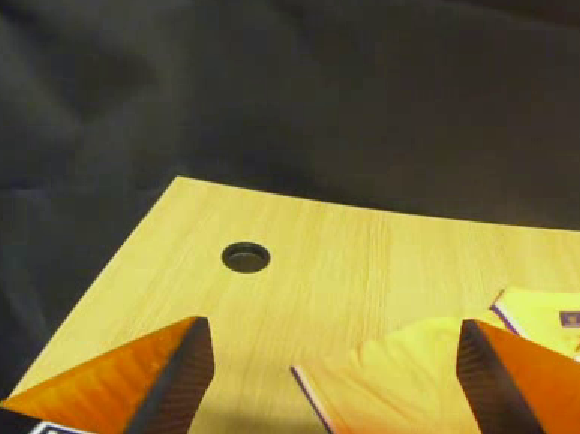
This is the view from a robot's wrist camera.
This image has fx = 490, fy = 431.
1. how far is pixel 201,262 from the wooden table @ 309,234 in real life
That's roughly 147 millimeters.
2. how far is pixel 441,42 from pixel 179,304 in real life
That's roughly 438 millimeters.
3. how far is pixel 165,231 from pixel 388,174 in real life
That's roughly 308 millimeters.
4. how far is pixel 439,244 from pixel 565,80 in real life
That's roughly 286 millimeters.
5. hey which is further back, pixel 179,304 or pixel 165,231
My answer is pixel 165,231.
